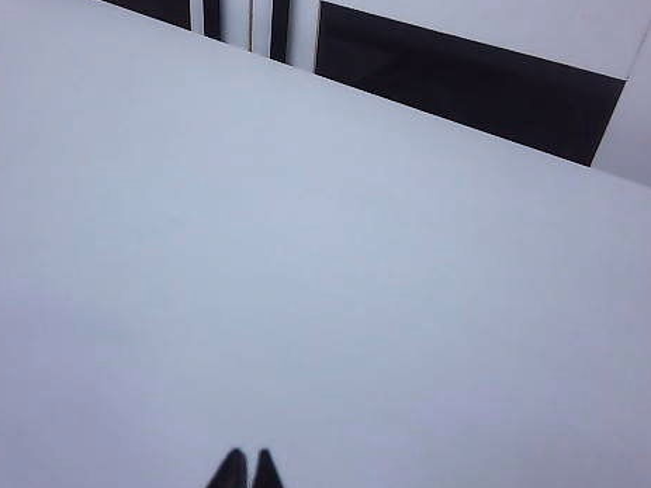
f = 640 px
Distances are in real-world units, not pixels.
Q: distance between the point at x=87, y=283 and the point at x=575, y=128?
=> 393 mm.
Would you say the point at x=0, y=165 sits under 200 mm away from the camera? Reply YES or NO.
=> NO.
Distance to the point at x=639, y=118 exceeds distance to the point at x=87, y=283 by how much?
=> 157 mm.
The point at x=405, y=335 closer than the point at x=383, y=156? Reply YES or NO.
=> YES.
